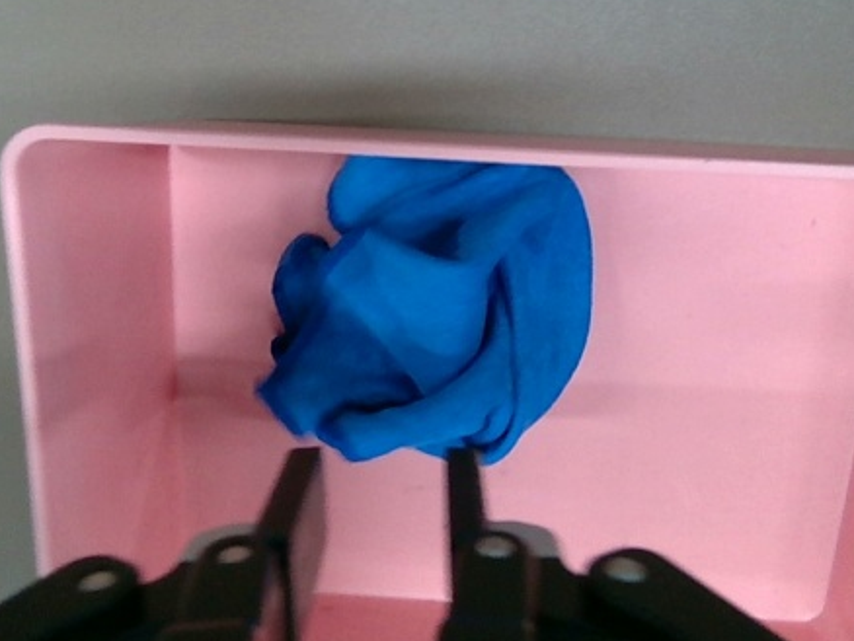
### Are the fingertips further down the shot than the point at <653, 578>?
no

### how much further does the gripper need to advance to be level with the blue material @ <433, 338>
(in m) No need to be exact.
0.12

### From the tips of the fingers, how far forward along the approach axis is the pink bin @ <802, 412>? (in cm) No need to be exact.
16

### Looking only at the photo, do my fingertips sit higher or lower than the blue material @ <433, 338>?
lower

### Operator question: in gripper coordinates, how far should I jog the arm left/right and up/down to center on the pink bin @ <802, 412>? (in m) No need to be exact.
0.18 right, 0.05 down

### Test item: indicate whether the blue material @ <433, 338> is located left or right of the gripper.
right

